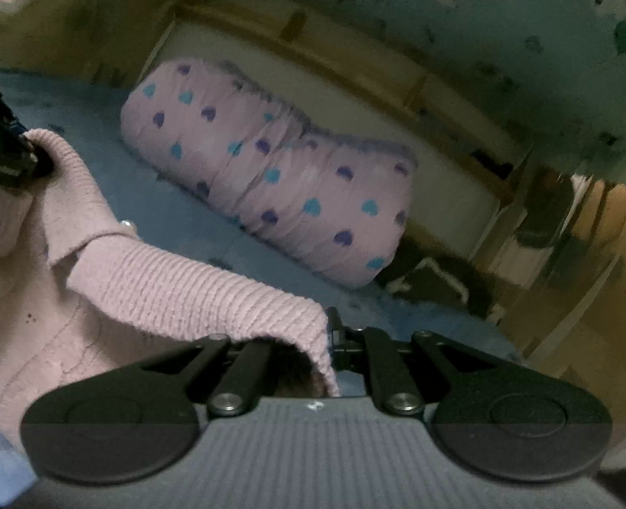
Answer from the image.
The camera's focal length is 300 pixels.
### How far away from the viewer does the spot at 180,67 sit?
26 inches

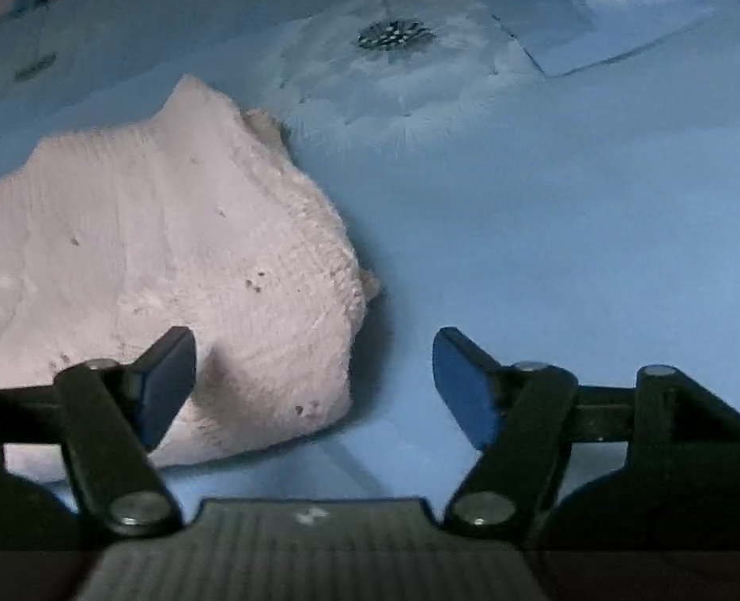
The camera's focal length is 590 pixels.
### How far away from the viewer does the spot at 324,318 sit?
7 inches

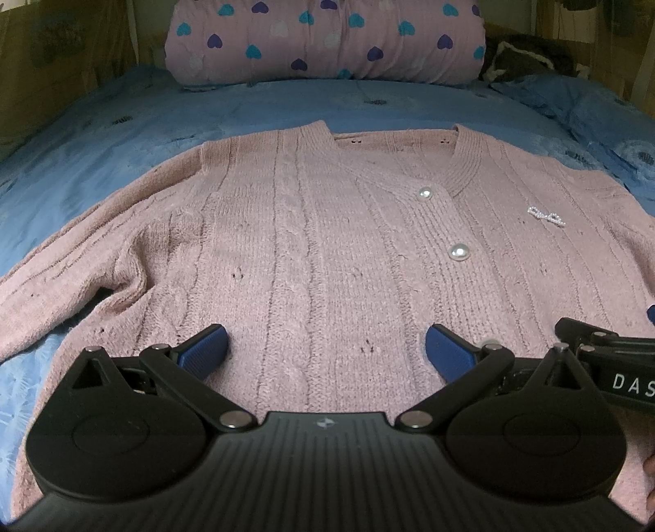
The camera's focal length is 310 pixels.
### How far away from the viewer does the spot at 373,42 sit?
23 inches

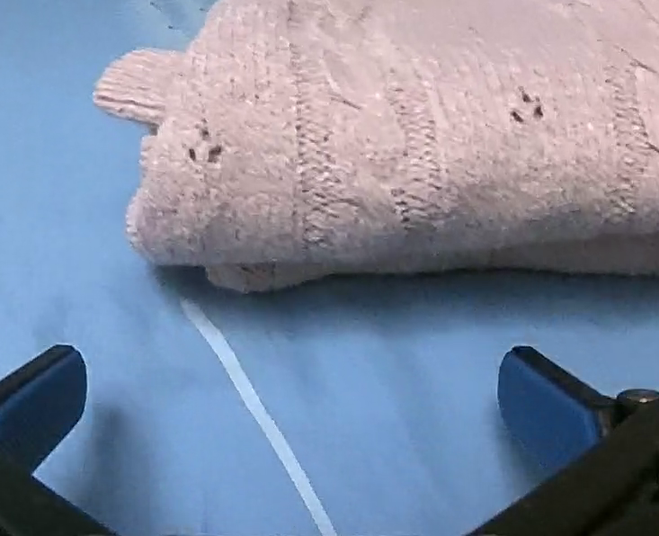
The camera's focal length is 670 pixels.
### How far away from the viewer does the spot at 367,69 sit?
7 inches

